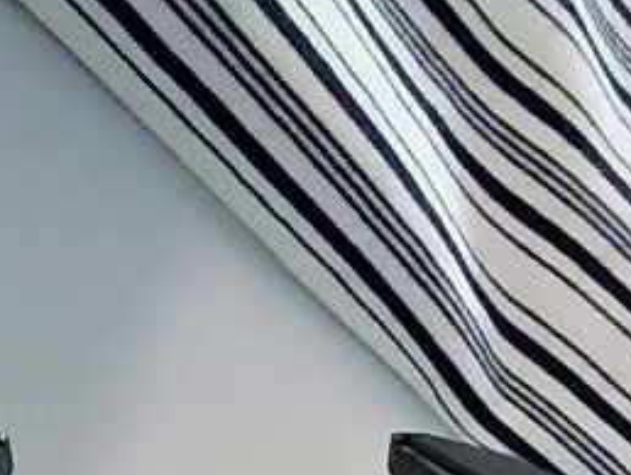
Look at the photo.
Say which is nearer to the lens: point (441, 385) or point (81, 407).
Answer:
Point (81, 407).
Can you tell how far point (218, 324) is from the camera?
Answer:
6in.
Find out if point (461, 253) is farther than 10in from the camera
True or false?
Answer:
False.
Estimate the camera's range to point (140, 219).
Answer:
5in.
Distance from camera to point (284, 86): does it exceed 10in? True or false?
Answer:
False.
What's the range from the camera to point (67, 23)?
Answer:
5in.
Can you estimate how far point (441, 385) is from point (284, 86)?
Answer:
3in.
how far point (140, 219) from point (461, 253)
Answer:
3in.
